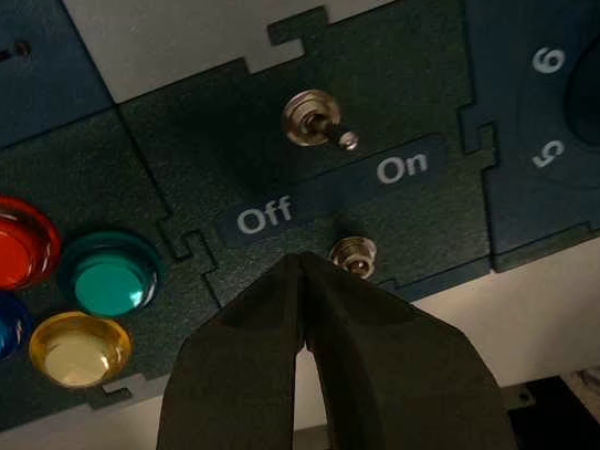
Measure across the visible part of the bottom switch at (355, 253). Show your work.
Real size ≈ 1.5 cm
Edges: (335, 243), (375, 263)
Apparent size = sqrt((375 - 335)^2 + (263 - 243)^2) = 45 px
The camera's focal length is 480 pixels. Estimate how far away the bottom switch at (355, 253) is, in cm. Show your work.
Depth = focal length * real size / apparent size = 480 * 1.5 / 45 = 16.0 cm
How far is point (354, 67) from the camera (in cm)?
13.6
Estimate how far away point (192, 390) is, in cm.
7.0
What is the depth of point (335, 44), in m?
0.132
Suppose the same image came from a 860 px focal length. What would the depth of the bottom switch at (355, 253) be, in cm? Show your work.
Depth = focal length * real size / apparent size = 860 * 1.5 / 45 = 28.7 cm
